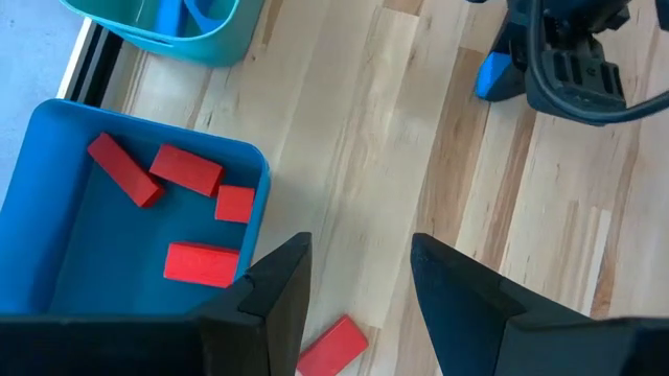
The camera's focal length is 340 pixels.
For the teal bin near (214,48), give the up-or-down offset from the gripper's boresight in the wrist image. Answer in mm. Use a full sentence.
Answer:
In the tool frame, the up-or-down offset from the tool line to the teal bin is 71mm up.
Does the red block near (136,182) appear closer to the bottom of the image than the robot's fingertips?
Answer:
No.
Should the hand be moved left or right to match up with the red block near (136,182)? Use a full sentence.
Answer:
Horizontally, the red block near (136,182) is offset from the gripper to the left.
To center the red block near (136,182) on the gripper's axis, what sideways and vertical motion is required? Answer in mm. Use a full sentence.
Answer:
In gripper coordinates, pointing the fingers straight at the red block near (136,182) calls for a shift of 188mm to the left and 39mm down.
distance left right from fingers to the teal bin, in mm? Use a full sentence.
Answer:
Measured sideways from the fingers, the position of the teal bin is 108mm to the left.
